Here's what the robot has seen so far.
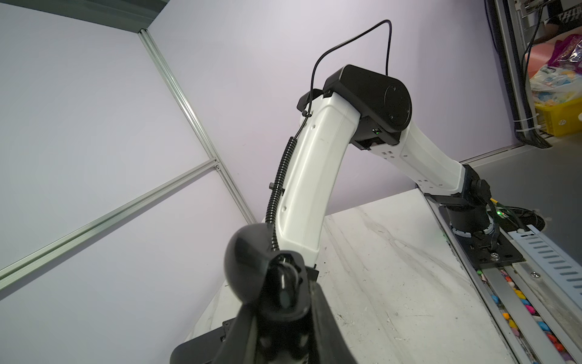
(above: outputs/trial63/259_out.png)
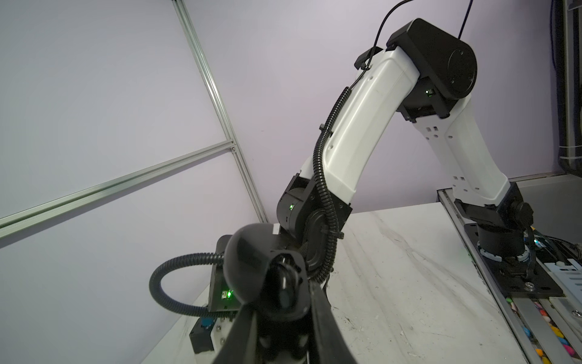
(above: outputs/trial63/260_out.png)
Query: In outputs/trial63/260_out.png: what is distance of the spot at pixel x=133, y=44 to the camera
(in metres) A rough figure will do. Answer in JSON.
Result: {"value_m": 0.63}
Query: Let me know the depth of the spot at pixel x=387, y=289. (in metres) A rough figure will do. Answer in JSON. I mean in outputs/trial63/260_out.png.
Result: {"value_m": 0.43}
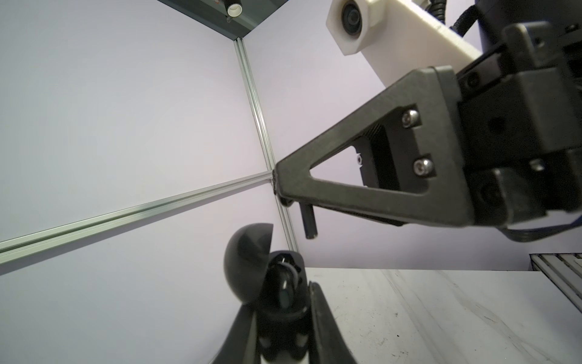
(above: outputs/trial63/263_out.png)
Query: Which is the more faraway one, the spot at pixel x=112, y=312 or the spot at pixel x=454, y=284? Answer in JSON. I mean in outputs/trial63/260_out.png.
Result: {"value": "spot at pixel x=112, y=312"}
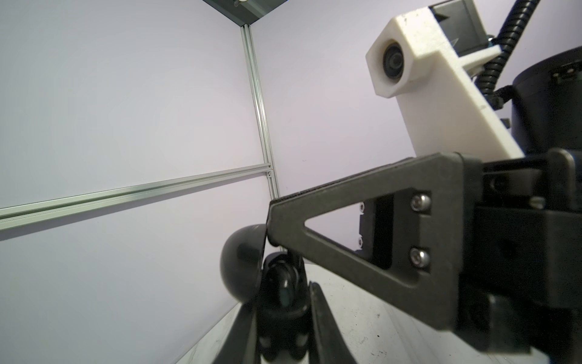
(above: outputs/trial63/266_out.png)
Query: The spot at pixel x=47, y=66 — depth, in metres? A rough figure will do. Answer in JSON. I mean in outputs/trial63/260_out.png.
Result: {"value_m": 0.45}
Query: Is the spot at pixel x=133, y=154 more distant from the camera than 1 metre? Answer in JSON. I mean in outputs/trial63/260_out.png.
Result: {"value": false}
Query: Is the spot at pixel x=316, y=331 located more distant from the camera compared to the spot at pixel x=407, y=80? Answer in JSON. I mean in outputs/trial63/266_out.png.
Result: {"value": false}
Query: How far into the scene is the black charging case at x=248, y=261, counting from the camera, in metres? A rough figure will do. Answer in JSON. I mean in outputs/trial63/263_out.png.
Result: {"value_m": 0.08}
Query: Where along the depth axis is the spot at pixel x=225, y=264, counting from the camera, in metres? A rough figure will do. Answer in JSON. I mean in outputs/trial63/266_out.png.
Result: {"value_m": 0.10}
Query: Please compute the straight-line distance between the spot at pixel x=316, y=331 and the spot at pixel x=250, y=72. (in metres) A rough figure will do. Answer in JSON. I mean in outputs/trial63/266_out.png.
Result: {"value_m": 0.92}
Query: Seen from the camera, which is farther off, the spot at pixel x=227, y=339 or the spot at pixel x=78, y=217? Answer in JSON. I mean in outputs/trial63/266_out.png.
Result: {"value": "spot at pixel x=78, y=217"}
